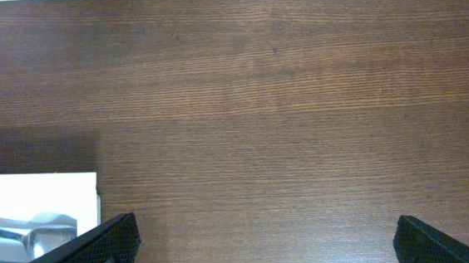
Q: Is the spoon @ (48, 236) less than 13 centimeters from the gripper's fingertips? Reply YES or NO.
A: NO
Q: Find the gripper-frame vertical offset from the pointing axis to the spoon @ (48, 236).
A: down 14.9 centimeters
